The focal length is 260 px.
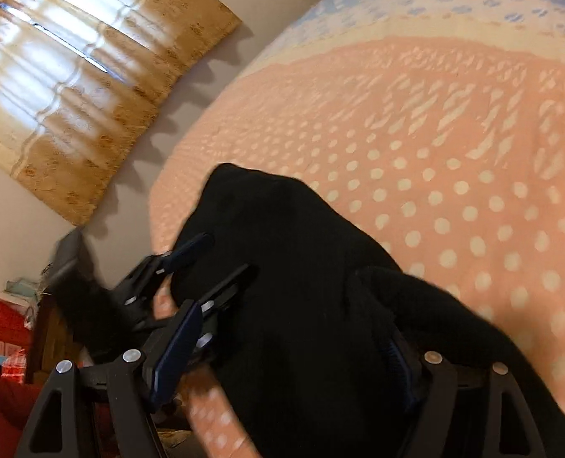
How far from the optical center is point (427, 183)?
0.126 meters

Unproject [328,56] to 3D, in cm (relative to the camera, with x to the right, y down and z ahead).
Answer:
(6.4, -23.8, 29.3)

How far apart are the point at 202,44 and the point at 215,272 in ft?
4.625

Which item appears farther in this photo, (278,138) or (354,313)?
(278,138)

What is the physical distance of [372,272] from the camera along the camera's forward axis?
0.118 m

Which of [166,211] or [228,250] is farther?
[166,211]

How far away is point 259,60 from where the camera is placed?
54.2cm

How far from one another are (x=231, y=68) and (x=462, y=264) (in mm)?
1565

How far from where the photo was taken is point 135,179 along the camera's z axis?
1.234 m

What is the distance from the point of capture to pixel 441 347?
84 millimetres

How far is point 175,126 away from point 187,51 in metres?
0.432

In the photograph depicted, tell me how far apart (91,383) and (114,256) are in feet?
5.197

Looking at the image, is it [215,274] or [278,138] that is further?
[278,138]

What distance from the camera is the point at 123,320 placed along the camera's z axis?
6.40 inches

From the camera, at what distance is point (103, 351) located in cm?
13.6

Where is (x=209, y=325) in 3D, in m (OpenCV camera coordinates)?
(-0.048, 0.064, 0.159)

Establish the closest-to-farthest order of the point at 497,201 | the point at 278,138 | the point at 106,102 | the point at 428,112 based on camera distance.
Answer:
the point at 497,201
the point at 428,112
the point at 278,138
the point at 106,102

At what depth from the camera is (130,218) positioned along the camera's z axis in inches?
51.26

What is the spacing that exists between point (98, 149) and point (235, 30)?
1.015 meters

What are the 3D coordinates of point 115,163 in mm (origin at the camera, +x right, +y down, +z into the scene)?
(-863, -344, 1105)

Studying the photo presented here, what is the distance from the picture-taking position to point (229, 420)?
0.443 feet

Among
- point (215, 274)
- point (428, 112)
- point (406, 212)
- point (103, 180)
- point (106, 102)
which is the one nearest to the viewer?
point (406, 212)
